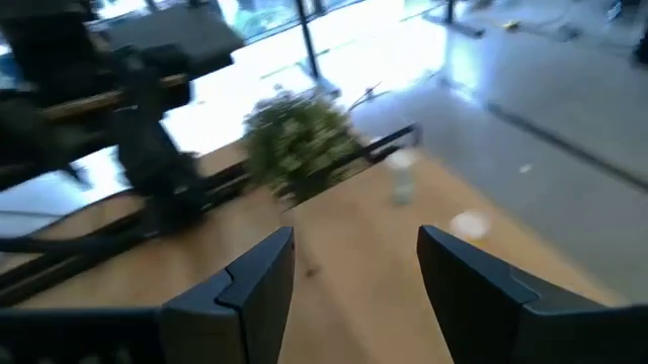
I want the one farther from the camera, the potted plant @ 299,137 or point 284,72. point 284,72
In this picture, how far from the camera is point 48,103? 25 cm
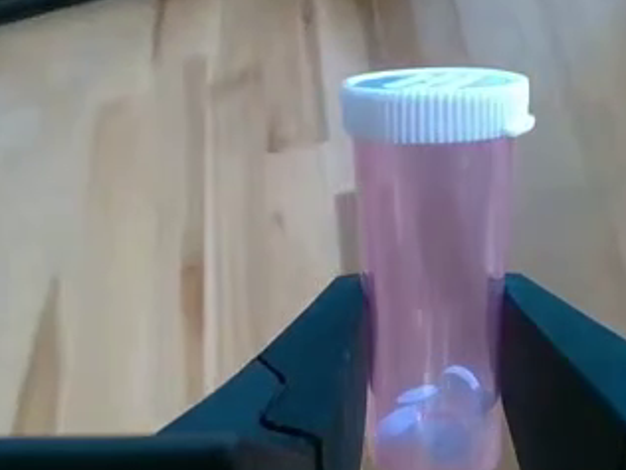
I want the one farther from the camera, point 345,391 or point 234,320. point 234,320
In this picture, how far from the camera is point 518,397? 9 cm
